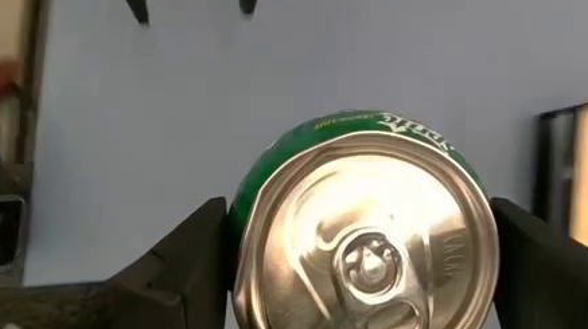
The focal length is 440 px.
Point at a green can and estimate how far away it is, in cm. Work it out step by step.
Pixel: (361, 214)
Edge pixels: (240, 247), (497, 247)
Apparent size = 497 - 240 = 257 px
Physical size ~ 5.1 cm
Depth = focal length * physical size / apparent size = 440 * 5.1 / 257 = 8.7 cm
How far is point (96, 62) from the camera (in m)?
0.28
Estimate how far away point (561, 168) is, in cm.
24.3
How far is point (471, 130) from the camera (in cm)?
27.3
